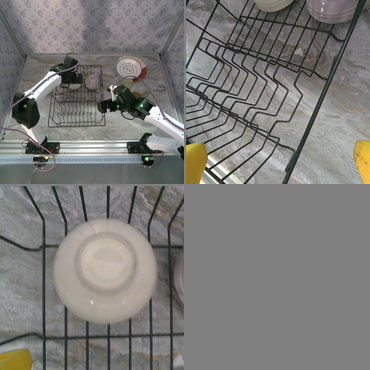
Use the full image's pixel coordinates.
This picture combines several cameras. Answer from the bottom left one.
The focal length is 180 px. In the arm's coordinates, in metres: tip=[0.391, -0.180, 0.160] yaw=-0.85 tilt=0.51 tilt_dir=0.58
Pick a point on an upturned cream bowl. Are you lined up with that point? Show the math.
Upturned cream bowl: at (105, 271)
Where the gripper would land: (110, 326)
Gap right in the picture ≈ -0.007 m
Gap up in the picture ≈ 0.058 m
Picture right, in the arm's axes = (cos(yaw), sin(yaw)) = (cos(-0.85), sin(-0.85)) = (0.660, -0.751)
Picture up, in the arm's axes = (-sin(yaw), cos(yaw)) = (0.751, 0.660)
Move = gap right × picture right + gap up × picture up = -0.007 × (0.660, -0.751) + 0.058 × (0.751, 0.660) = (0.039, 0.044) m
Goal = tip + move = (0.391, -0.180) + (0.039, 0.044) = (0.430, -0.136) m
Distance to move = √(0.039² + 0.044²) = 0.059 m
Lined up (within 0.02 m)? 0.059 ≥ 0.02, so no
